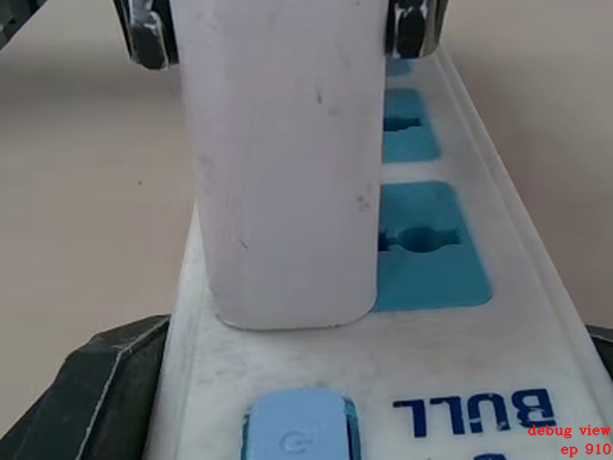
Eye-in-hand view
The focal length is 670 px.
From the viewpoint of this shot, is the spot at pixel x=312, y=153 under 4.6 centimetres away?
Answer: No.
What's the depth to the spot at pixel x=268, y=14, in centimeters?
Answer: 7.0 centimetres.
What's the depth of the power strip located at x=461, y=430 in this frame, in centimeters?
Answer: 7.3 centimetres.
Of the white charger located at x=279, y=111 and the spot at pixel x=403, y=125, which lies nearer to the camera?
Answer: The white charger located at x=279, y=111.
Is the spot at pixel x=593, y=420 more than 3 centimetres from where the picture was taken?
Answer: Yes.
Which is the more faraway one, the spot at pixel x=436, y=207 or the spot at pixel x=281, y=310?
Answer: The spot at pixel x=436, y=207.
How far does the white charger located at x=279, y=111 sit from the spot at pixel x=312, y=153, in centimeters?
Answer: 0.6 centimetres.
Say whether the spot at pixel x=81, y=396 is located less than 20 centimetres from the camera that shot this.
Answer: Yes.
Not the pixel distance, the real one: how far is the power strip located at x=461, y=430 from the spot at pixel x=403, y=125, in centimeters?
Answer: 7.7 centimetres.
